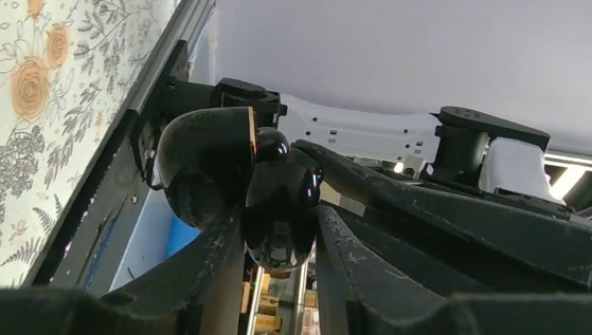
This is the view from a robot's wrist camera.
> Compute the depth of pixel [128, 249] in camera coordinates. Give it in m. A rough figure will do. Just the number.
0.52
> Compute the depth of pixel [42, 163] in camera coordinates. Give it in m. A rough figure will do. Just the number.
0.31
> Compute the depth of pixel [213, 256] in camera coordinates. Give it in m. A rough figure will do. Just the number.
0.10
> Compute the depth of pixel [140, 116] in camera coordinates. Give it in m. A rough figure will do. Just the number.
0.49
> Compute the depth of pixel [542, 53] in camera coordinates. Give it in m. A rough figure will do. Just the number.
0.82
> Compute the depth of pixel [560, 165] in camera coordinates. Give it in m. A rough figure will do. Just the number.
0.98
